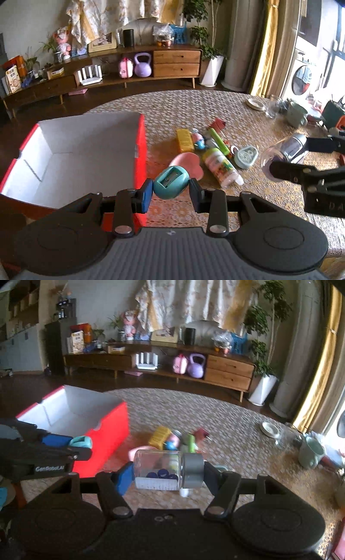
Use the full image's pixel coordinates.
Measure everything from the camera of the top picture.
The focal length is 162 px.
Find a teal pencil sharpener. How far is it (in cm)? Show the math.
Pixel: (170, 183)
Edge pixels: (157, 196), (184, 169)
Size in pixels = √((184 - 157)² + (196 - 169)²) = 38 px
Physical size ≈ 3.6 cm
Distance from the camera = focal length · physical size / size in pixels = 162 · 3.6 / 38 = 15.3 cm
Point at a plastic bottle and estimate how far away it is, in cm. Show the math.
Pixel: (222, 170)
Edge pixels: (213, 175), (230, 162)
Size in pixels = √((230 - 213)² + (175 - 162)²) = 21 px
Physical size ≈ 4.2 cm
Distance from the camera = focal length · physical size / size in pixels = 162 · 4.2 / 21 = 32.4 cm
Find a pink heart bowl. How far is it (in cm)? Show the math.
Pixel: (191, 164)
Edge pixels: (175, 157), (203, 171)
Size in pixels = √((203 - 175)² + (171 - 157)²) = 31 px
Physical size ≈ 6.6 cm
Distance from the camera = focal length · physical size / size in pixels = 162 · 6.6 / 31 = 34.5 cm
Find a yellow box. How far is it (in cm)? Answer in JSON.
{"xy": [184, 140], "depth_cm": 37.6}
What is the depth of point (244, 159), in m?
0.35
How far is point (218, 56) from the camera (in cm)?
155.0
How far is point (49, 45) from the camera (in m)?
1.14
